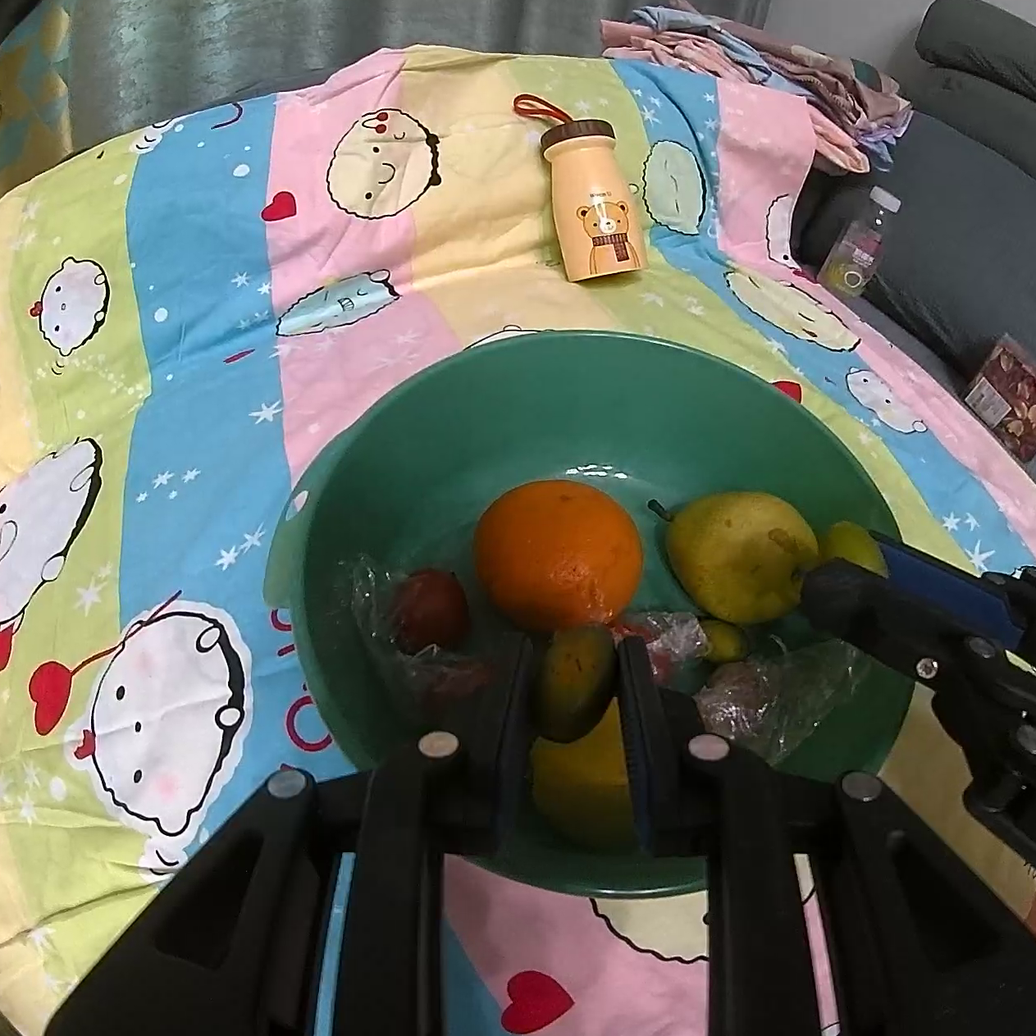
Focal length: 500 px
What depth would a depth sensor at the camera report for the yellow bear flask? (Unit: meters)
0.338 metres.
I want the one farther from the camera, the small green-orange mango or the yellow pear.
The yellow pear.
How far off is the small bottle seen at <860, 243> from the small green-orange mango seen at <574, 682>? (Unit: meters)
0.640 metres.
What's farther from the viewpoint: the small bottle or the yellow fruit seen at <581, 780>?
The small bottle.
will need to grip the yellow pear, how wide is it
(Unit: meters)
0.056 metres.
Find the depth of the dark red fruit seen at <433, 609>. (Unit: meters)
0.179 metres.
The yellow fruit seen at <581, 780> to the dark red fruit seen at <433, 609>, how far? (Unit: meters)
0.083 metres.
